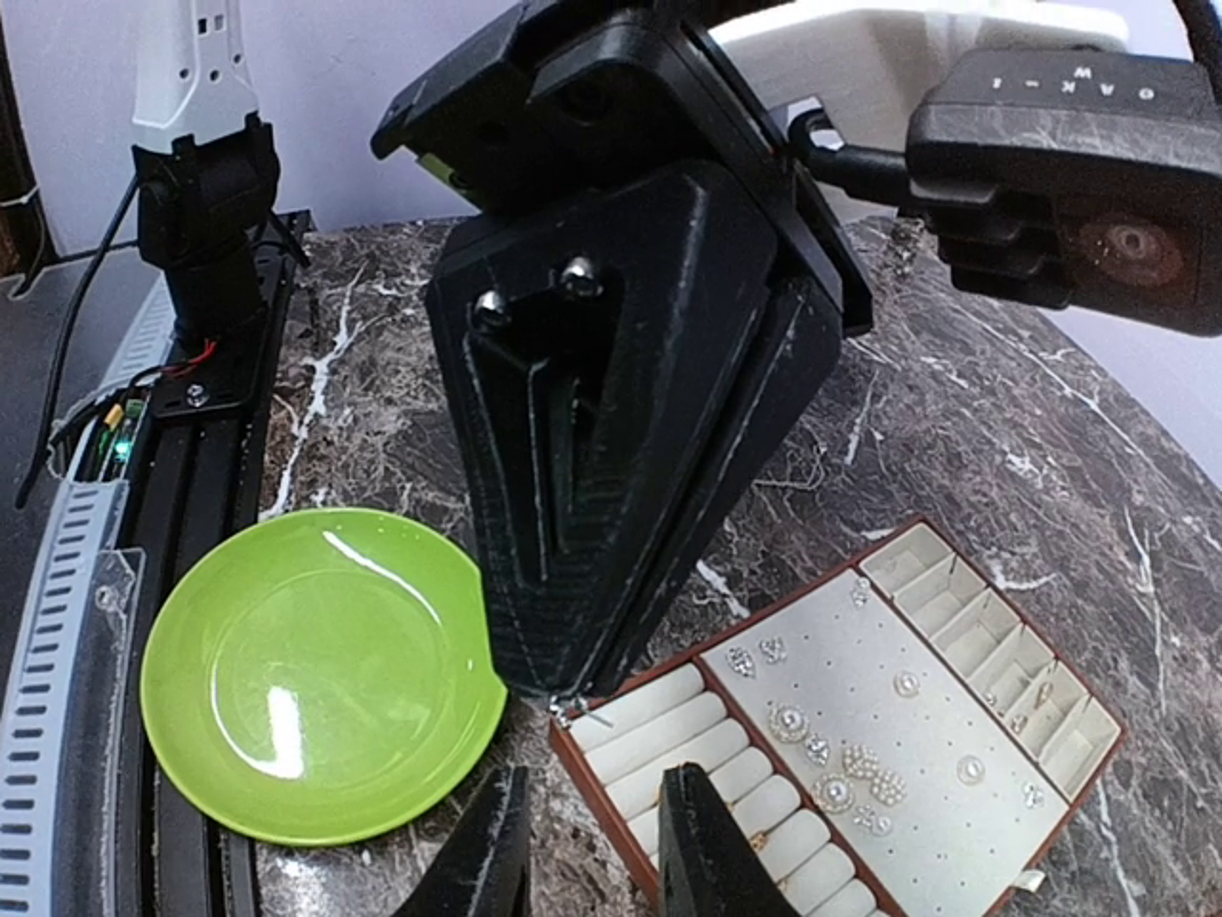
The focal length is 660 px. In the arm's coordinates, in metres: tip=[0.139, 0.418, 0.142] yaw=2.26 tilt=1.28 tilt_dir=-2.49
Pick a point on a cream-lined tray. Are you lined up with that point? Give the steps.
Cream-lined tray: at (892, 736)
Going straight down, the gripper lands at: (553, 908)
Offset right in the picture ~ 0.125 m
Offset up in the picture ~ 0.054 m
Picture right, in the arm's axes = (cos(yaw), sin(yaw)) = (cos(2.26), sin(2.26)) = (-0.636, 0.772)
Picture up, in the arm's axes = (-sin(yaw), cos(yaw)) = (-0.772, -0.636)
Move = offset right * picture right + offset up * picture up = 0.125 * (-0.636, 0.772) + 0.054 * (-0.772, -0.636) = (-0.121, 0.062) m
New position = tip + move = (0.139, 0.418) + (-0.121, 0.062) = (0.018, 0.480) m
Length of the move = sqrt((-0.121)**2 + 0.062**2) = 0.136 m
Lined up (within 0.02 m)? 0.136 >= 0.02, so no
